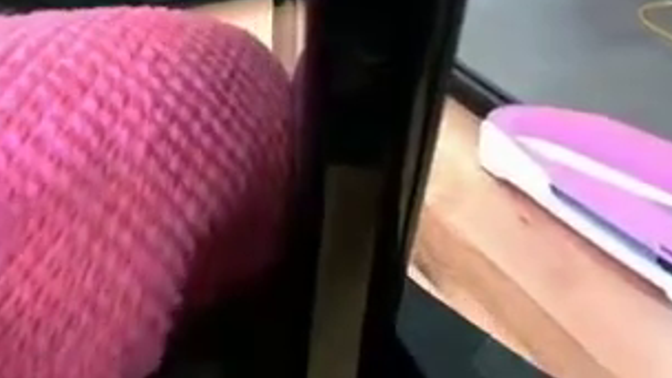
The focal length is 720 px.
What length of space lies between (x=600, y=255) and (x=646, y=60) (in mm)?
2557

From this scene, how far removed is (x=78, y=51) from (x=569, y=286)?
0.439 metres

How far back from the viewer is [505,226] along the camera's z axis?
50.8 centimetres

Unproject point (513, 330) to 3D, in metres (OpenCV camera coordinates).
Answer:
(0.100, 0.080, 0.428)

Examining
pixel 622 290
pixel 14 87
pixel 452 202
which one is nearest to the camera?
pixel 14 87

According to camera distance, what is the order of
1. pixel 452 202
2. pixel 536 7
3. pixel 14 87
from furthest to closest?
pixel 536 7 → pixel 452 202 → pixel 14 87

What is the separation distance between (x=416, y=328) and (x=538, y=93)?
2567mm

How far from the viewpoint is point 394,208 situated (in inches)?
2.54

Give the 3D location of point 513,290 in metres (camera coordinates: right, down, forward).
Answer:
(0.107, 0.062, 0.456)

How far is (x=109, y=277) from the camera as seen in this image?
0.211 ft

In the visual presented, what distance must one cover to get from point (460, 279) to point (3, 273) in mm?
417

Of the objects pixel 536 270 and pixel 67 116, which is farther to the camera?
pixel 536 270

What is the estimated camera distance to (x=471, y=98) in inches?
24.68

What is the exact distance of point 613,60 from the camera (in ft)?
9.123

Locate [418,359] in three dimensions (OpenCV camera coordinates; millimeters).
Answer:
(8, 16, 71)

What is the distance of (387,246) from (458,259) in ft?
1.364

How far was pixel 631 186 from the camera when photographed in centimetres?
44.9

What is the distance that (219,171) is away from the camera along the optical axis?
70mm

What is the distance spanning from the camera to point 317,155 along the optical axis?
61 millimetres

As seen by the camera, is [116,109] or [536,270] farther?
[536,270]

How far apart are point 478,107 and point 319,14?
58.4 centimetres

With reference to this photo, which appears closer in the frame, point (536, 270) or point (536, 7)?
point (536, 270)

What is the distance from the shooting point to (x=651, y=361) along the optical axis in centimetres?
41.9
